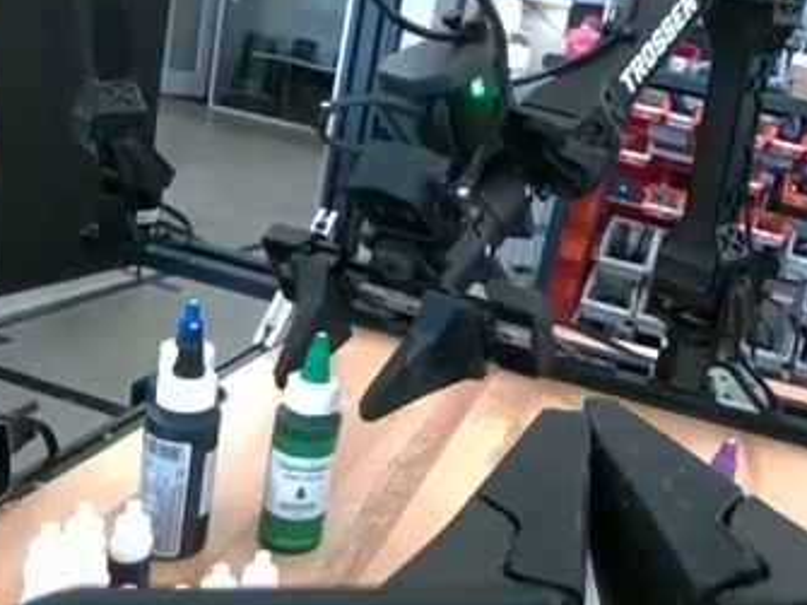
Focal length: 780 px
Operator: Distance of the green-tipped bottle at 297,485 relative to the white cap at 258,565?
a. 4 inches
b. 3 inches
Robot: b.
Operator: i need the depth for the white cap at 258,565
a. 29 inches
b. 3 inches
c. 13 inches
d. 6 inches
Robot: c.
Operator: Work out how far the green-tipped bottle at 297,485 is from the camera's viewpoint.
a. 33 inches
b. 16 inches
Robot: b.
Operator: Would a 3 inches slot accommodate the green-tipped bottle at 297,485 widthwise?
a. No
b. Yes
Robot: b.
